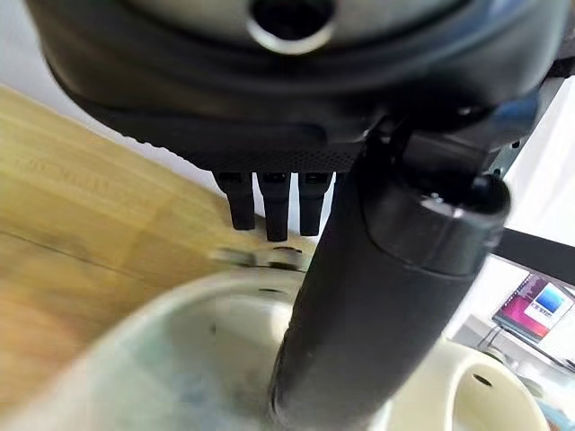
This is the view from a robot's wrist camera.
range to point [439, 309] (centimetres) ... 6.1
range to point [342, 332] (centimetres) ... 7.0
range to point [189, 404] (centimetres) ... 13.0
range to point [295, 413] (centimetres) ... 9.5
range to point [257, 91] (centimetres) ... 5.2
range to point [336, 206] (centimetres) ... 6.5
